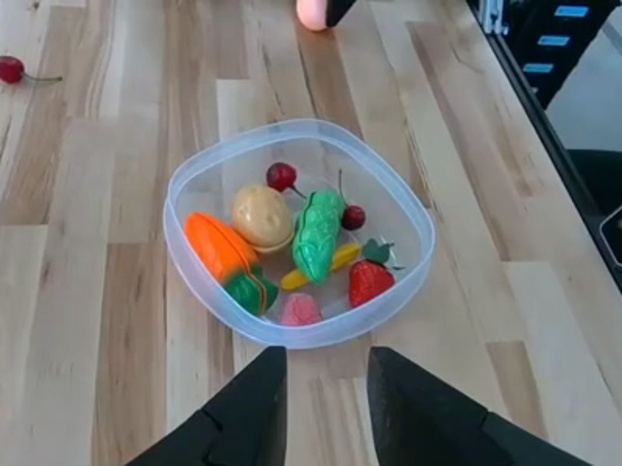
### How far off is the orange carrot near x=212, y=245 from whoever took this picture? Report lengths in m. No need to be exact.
0.34 m

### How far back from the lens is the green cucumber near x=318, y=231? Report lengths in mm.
350 mm

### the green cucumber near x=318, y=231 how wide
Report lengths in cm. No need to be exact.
3 cm

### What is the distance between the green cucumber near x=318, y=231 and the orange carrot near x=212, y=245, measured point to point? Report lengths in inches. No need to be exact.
3 in

